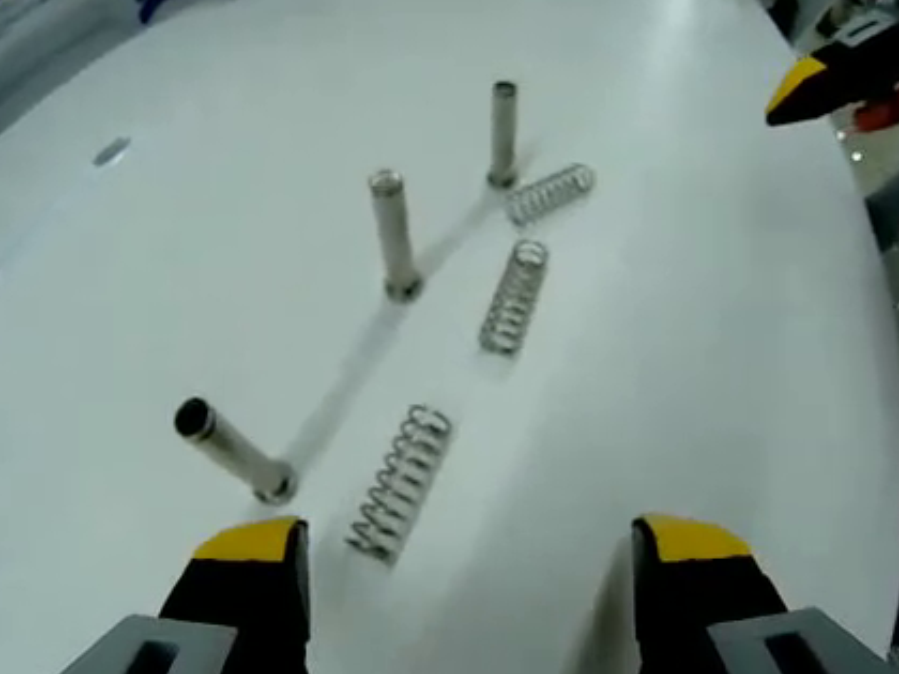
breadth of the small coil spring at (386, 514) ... 2 centimetres.
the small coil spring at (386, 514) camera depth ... 14 centimetres.
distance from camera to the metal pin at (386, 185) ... 15 centimetres.
